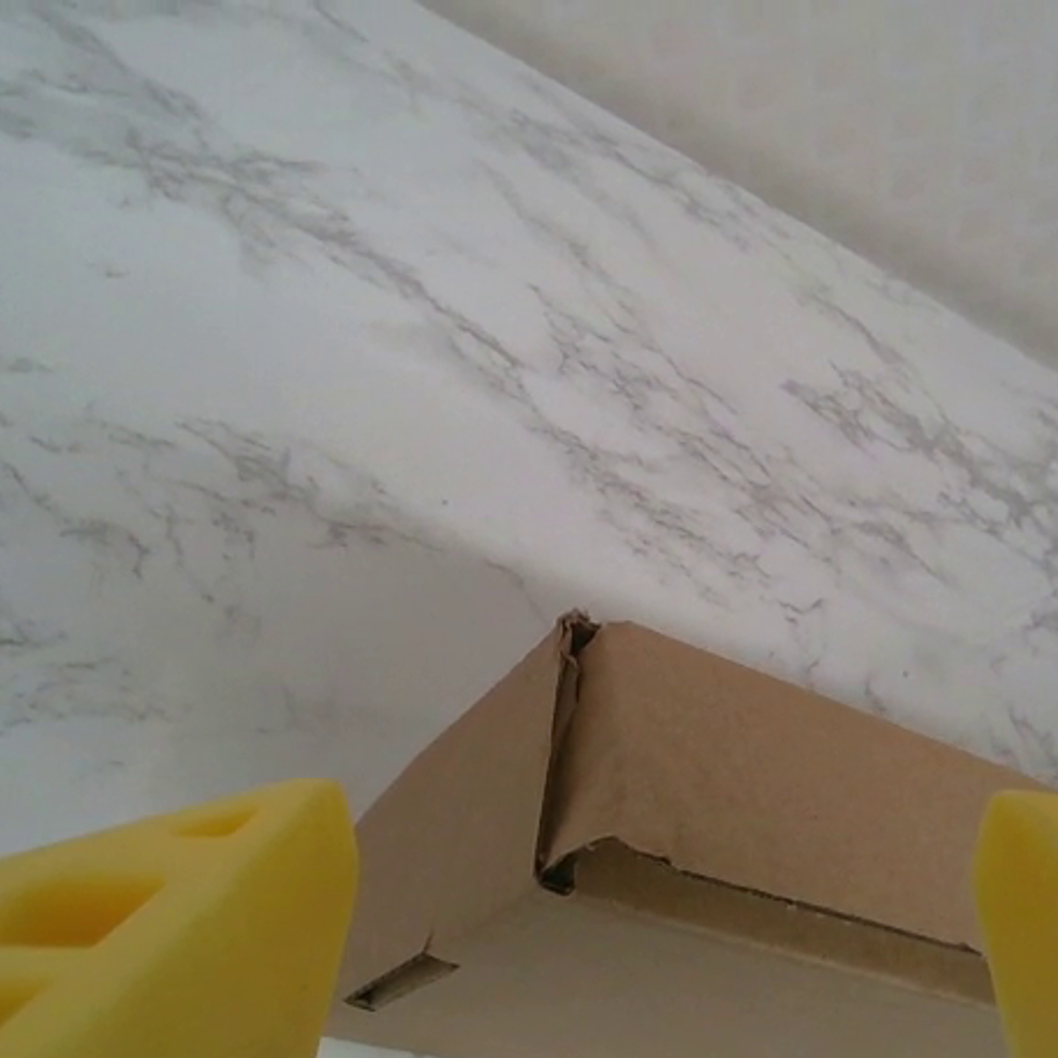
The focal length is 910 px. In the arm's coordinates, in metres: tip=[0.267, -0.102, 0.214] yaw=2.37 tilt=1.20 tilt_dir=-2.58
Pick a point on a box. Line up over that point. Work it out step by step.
Box: pixel (670, 873)
Going straight down, the gripper lands at: (265, 1037)
Error right in the picture ~ 0.023 m
Error up in the picture ~ 0.008 m
Picture right, in the arm's axes = (cos(yaw), sin(yaw)) = (cos(2.37), sin(2.37)) = (-0.717, 0.697)
Picture up, in the arm's axes = (-sin(yaw), cos(yaw)) = (-0.697, -0.717)
Move = error right * picture right + error up * picture up = 0.023 * (-0.717, 0.697) + 0.008 * (-0.697, -0.717) = (-0.022, 0.010) m
New position = tip + move = (0.267, -0.102) + (-0.022, 0.010) = (0.245, -0.092) m
Length of the move = sqrt((-0.022)**2 + 0.010**2) = 0.024 m
Lined up before the move (within 0.02 m)? 0.024 >= 0.02, so no
